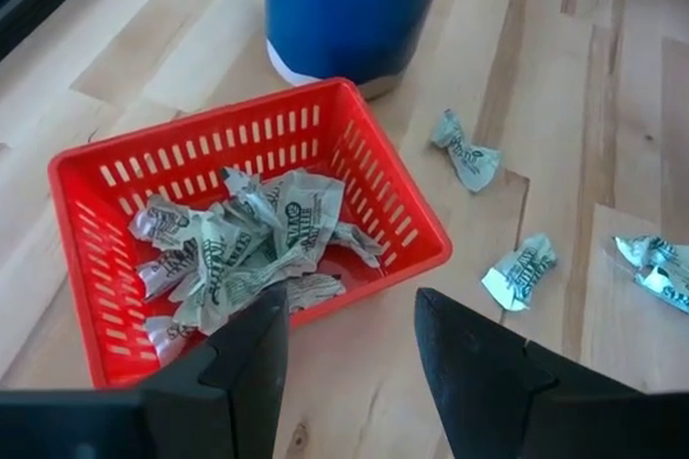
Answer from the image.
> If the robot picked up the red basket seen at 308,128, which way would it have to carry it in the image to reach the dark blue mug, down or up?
up
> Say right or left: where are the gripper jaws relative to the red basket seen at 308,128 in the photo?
right
